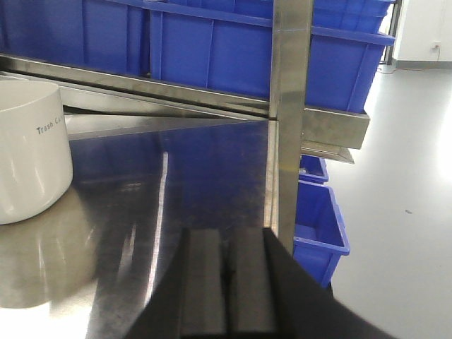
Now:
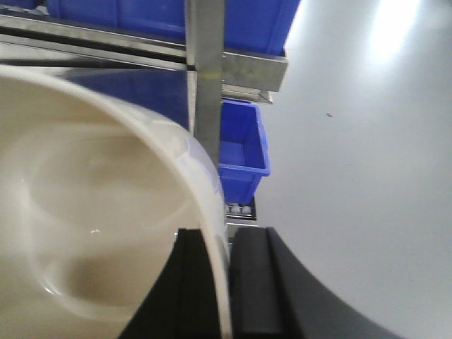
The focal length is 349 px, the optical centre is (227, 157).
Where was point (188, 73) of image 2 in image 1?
[270, 122]
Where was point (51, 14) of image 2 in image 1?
[153, 76]
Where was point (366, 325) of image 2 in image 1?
on the gripper
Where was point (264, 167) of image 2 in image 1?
[342, 244]
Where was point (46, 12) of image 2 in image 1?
[150, 75]
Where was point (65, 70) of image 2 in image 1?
[160, 119]
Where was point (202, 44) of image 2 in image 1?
[284, 98]
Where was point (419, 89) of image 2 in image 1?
out of view
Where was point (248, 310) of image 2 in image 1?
on the gripper
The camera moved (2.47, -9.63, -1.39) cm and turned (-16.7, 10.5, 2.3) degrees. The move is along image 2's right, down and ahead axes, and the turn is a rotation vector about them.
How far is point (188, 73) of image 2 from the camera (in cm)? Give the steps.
Match in image 1: (270, 122)
Lens distortion: small
Corrected for the turn = (270, 122) rotated by (16.7, -10.5, -2.3) degrees = (202, 13)
Parallax in y = 13 - 73 = -60 px
Pixels from centre = 13 - 157 = -144 px
Depth = (focal length × move down - pixels from centre × move ahead) / parallax = (349 × (-9.63) - (-144) × (-1.39)) / (-60) = (-3360.87 - 200.16) / (-60) = -3561.03 / (-60) = 59.4 cm
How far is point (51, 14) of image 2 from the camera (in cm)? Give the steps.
Match in image 1: (153, 76)
Lens distortion: small
Corrected for the turn = (153, 76) rotated by (16.7, -10.5, -2.3) degrees = (62, -47)
Parallax in y = -47 - 14 = -61 px
Pixels from centre = -47 - 157 = -204 px
Depth = (focal length × move down - pixels from centre × move ahead) / parallax = (349 × (-9.63) - (-204) × (-1.39)) / (-61) = (-3360.87 - 283.56) / (-61) = -3644.43 / (-61) = 59.7 cm
